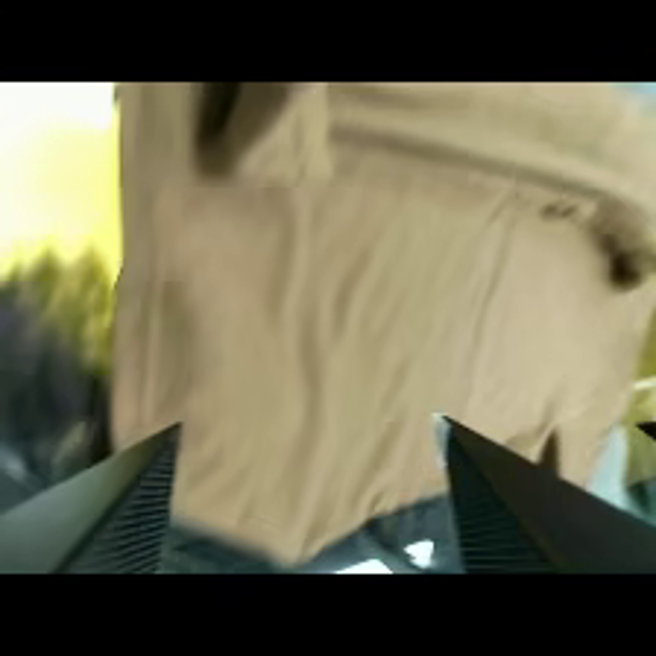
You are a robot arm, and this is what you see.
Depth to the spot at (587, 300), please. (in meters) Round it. The spot at (587, 300) sits about 0.69 meters away.
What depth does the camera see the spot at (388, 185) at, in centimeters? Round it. It's roughly 44 centimeters from the lens.
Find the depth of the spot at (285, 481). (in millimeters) 438 millimeters.
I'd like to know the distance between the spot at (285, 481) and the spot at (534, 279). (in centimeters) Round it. Just about 30 centimeters.
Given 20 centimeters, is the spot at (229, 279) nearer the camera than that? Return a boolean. False
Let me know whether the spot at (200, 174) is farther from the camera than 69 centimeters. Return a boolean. False
